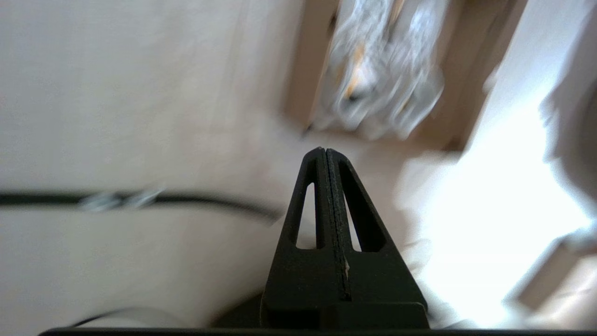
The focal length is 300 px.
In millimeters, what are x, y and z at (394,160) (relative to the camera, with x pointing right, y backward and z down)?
(208, -655, -25)

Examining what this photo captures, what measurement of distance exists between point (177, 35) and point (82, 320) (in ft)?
1.612

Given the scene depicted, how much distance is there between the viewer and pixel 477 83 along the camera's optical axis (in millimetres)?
552

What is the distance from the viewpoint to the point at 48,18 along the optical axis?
350 mm

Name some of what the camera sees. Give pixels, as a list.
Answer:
- shoebox (305, 60)
- blurred shoes (377, 70)

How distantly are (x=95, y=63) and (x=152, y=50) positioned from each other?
0.234 feet

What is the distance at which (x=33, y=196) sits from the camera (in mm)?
415

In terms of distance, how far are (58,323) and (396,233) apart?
2.263ft

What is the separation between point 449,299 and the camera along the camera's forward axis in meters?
0.975

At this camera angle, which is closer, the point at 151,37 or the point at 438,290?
the point at 151,37

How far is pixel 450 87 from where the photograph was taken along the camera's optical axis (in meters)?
0.589

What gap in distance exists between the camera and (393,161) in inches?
25.76

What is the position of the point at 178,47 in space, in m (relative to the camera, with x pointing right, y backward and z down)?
(-0.165, -0.414, -0.171)

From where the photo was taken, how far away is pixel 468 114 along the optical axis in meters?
0.563

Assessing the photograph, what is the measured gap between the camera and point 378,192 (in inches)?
26.35

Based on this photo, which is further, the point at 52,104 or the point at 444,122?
the point at 444,122

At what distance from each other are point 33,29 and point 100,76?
0.250ft

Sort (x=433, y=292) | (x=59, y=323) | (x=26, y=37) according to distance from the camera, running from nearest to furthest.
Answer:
(x=26, y=37)
(x=59, y=323)
(x=433, y=292)
